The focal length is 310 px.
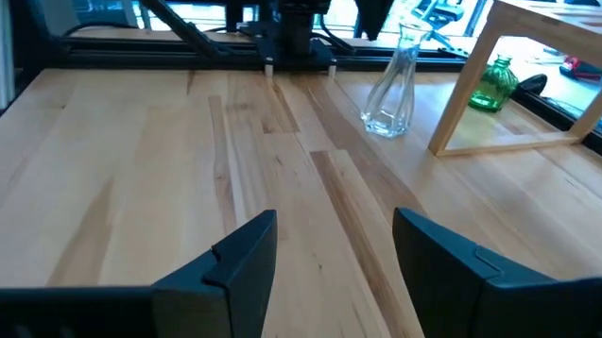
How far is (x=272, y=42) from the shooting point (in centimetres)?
52.3

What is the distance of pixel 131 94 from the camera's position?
0.398 metres

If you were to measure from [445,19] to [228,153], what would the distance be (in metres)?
3.689

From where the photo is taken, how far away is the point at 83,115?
1.151ft

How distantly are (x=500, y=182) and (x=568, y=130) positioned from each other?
0.213 m

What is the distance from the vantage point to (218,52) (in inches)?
18.67

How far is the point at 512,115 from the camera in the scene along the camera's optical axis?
479 millimetres

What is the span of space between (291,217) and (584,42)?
9.90 inches

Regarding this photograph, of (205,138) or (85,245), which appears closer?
(85,245)

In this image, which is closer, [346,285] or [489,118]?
[346,285]

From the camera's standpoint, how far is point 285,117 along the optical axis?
0.396 m

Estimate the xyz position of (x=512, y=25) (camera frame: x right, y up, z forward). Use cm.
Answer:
(18.1, 12.3, 25.6)

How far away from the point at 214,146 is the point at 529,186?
0.358m

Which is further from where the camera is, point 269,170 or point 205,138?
point 205,138

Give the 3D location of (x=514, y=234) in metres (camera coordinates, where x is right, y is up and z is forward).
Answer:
(0.200, -0.062, 0.280)

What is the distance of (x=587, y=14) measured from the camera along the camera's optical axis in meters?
0.251

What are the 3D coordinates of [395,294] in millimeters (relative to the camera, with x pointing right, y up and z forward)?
(69, -92, 222)

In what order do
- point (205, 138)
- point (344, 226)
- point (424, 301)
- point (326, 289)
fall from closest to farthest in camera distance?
point (424, 301) → point (326, 289) → point (344, 226) → point (205, 138)

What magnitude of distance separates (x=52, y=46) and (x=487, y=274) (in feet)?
1.778

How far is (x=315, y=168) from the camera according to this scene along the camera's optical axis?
32.4cm

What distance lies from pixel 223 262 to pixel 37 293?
3.5 cm

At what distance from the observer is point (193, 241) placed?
0.784 feet

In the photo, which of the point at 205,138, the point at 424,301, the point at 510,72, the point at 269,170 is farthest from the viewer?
the point at 510,72
